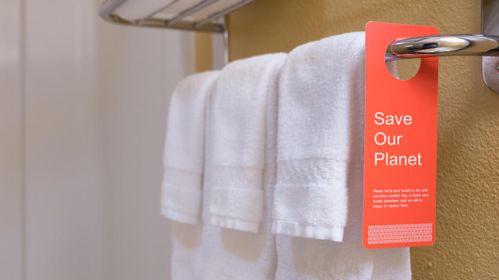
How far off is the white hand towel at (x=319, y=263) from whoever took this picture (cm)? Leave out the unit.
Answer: 78.0
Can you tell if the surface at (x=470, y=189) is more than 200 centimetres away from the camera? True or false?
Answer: false
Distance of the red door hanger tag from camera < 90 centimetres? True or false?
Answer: true
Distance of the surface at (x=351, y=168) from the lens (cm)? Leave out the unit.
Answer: 75.5
